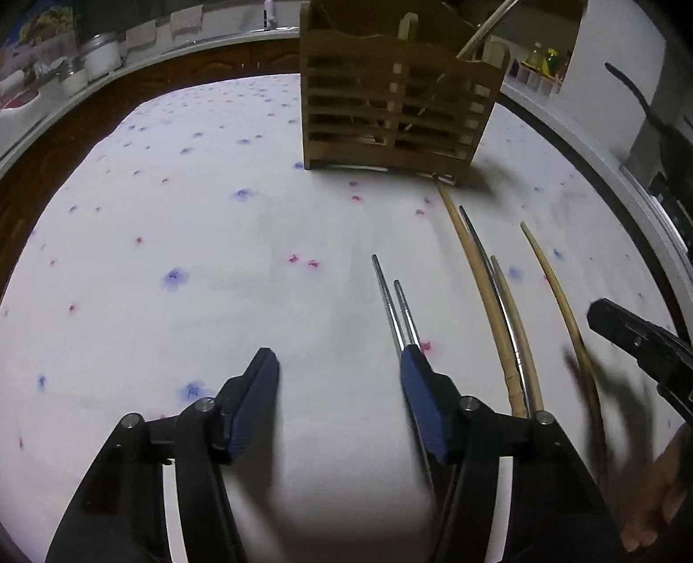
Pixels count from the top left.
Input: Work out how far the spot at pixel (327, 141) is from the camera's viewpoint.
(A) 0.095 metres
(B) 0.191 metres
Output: (B) 0.191 metres
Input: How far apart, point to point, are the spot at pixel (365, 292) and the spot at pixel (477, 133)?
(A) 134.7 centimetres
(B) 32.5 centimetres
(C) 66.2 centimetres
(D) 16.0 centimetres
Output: (D) 16.0 centimetres
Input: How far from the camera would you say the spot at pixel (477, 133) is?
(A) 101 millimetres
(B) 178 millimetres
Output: (B) 178 millimetres
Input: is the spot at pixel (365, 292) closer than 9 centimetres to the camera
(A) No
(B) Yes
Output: (A) No
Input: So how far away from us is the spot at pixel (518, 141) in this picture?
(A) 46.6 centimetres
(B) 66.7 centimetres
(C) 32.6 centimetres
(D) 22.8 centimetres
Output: (C) 32.6 centimetres
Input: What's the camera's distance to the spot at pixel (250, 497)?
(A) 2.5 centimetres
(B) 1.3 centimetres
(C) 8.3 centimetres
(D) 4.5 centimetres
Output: (C) 8.3 centimetres
